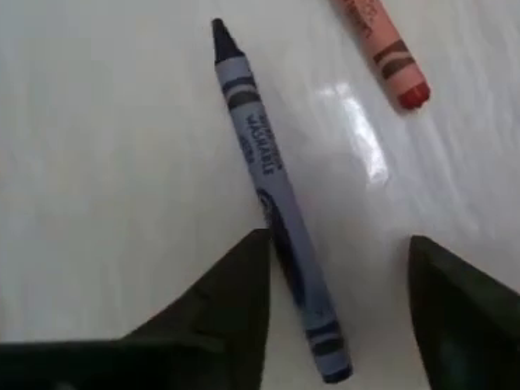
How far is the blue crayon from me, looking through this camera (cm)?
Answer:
11.5 centimeters.
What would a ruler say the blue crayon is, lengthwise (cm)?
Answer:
I'd put the blue crayon at 10.0 centimeters.
